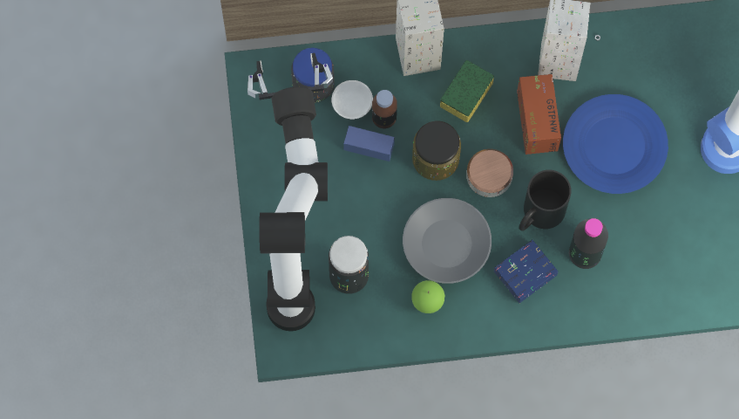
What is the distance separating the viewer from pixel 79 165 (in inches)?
199.68

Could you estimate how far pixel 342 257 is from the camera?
3.990m

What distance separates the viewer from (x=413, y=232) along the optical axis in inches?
163.00

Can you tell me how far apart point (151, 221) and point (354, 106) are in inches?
37.57

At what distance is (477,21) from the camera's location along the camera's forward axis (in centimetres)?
517.6

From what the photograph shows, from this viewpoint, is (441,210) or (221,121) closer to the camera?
(441,210)

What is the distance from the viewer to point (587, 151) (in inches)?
165.28

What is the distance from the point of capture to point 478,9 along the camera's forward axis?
16.895 feet

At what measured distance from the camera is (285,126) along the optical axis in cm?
389.8

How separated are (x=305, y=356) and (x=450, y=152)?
45.1 centimetres

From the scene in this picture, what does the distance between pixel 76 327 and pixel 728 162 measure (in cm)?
156.5

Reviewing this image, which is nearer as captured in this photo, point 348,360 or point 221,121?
point 348,360

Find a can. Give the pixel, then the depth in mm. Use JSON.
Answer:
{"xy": [490, 173], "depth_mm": 4152}

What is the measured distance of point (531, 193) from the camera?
4.163 m

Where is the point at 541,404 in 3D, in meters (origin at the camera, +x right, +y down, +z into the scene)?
(0.373, 0.422, 4.911)

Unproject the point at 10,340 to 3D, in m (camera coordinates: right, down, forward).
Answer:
(-0.784, 0.285, 4.952)

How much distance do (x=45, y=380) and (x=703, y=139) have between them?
5.242 feet
